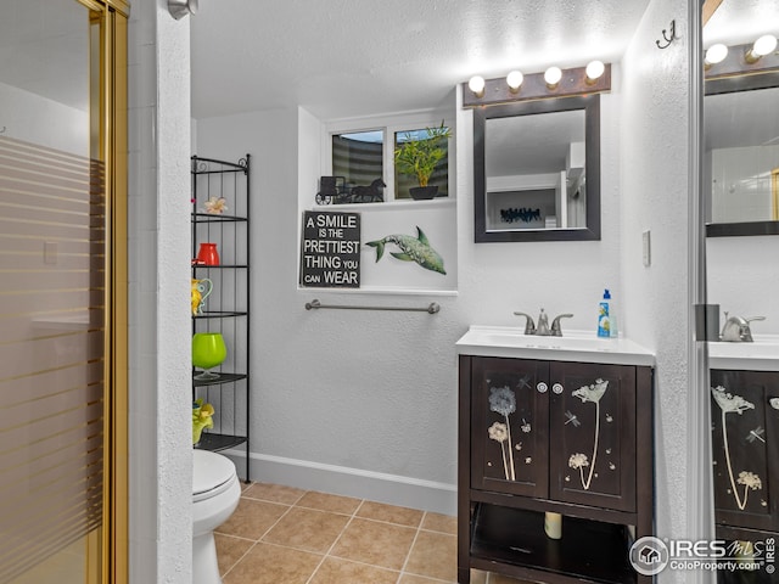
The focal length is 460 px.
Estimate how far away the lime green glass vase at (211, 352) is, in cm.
255.1
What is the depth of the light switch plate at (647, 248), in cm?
172.9
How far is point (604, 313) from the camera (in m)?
2.105
